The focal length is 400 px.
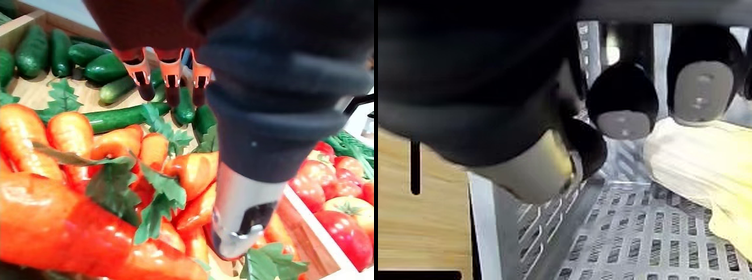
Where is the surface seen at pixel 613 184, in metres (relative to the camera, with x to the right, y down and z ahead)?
(0.051, 0.046, 0.404)

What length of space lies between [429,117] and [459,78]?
0.011 metres

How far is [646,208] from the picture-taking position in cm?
35.8

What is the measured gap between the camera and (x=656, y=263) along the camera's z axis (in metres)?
0.283

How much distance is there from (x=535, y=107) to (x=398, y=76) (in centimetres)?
2.4

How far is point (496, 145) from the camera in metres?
0.074

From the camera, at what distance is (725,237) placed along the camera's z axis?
31.0 cm

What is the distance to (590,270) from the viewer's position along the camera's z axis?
11.25 inches

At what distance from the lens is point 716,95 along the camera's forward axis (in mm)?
86

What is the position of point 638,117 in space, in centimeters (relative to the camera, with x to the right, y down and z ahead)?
(1.8, -0.6, 9.5)

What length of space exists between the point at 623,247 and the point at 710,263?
2.64 inches

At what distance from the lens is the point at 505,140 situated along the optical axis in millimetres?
74

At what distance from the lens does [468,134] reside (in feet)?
0.226

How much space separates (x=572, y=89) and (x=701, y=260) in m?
0.244

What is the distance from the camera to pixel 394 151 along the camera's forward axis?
0.694m

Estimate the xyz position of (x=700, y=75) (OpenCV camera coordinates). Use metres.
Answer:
(0.028, -0.014, 0.080)

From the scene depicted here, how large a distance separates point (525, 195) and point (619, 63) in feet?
0.130

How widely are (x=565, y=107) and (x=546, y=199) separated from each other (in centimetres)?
2.7
